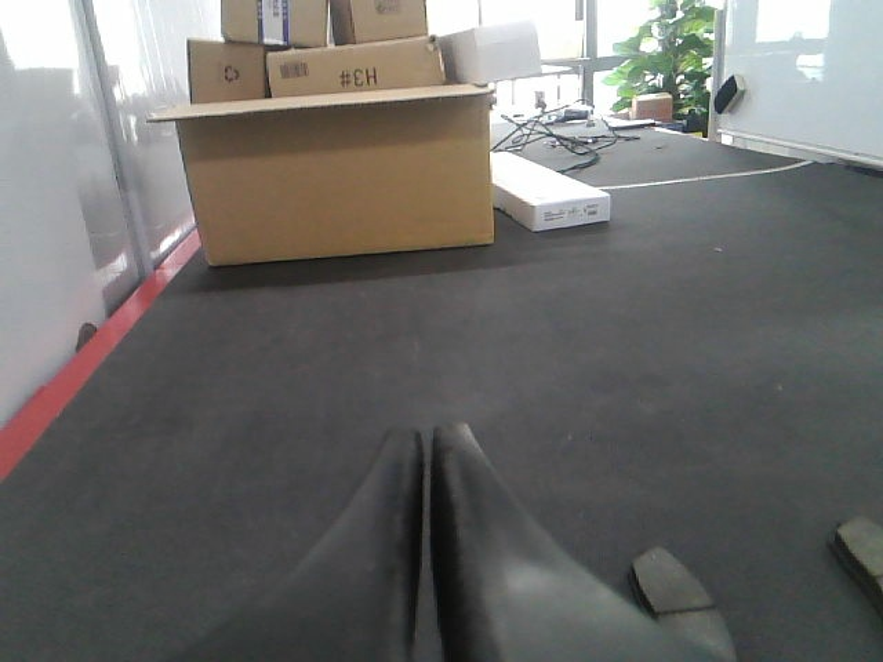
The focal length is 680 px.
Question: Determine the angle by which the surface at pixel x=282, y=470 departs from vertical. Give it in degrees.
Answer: 90 deg

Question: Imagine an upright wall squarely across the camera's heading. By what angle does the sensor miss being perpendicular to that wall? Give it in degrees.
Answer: 67 deg

